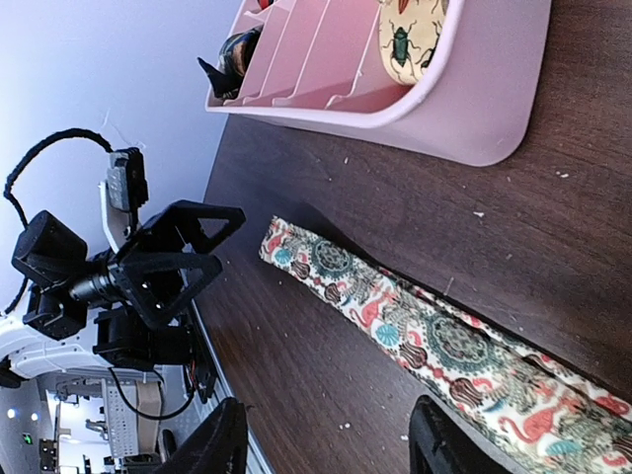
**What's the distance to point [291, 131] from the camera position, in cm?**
Looks like 33.2 cm.

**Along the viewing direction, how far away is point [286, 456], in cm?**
Close to 25.4 cm.

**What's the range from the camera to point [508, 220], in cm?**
I'd estimate 14.2 cm.

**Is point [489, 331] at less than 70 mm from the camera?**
No.

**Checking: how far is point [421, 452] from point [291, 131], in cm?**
Around 31.0 cm.

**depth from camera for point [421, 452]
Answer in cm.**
That's 7.8 cm.

